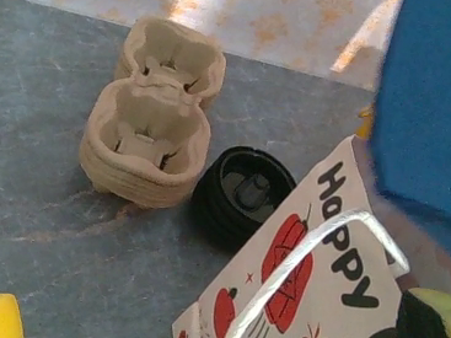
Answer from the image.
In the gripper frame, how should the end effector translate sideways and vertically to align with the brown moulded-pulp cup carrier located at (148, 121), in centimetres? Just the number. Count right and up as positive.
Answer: [-5.7, -11.6]
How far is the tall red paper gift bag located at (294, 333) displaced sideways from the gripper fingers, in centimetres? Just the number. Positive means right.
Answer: +4.1
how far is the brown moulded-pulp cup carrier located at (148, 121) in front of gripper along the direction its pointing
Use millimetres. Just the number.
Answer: 354
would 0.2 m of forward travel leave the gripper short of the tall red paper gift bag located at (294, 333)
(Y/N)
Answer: N
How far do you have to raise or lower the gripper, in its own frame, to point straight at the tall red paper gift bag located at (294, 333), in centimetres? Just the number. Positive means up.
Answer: -10.6
